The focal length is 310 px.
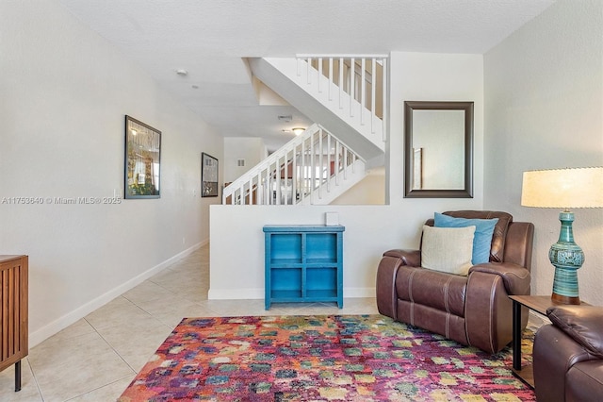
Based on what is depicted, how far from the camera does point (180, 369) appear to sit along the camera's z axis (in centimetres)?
188

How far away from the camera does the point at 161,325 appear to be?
256 cm

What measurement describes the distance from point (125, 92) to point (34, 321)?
2.35 metres

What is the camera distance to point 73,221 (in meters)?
2.63

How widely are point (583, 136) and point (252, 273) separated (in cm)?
298

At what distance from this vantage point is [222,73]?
371cm

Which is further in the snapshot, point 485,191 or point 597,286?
point 485,191

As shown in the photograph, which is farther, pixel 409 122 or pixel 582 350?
pixel 409 122

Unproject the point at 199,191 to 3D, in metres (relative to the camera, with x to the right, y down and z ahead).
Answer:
(-2.00, -0.19, 6.07)

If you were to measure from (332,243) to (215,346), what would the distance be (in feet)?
5.08

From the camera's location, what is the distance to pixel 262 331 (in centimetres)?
242

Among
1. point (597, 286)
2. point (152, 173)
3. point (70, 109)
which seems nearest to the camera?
point (597, 286)

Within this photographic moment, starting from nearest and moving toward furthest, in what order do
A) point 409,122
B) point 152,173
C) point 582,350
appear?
1. point 582,350
2. point 409,122
3. point 152,173

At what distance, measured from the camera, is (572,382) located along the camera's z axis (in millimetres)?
1223

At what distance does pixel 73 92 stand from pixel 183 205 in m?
2.82

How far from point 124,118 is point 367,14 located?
8.80 feet

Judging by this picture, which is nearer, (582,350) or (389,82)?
(582,350)

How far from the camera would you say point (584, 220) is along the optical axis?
7.02ft

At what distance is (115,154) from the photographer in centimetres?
322

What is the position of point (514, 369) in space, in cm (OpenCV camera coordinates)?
(127, 100, 184)

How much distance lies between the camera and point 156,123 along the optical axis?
415 cm

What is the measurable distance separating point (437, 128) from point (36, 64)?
11.5 ft

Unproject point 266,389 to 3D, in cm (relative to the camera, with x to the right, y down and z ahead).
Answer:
(-19, 103, 169)
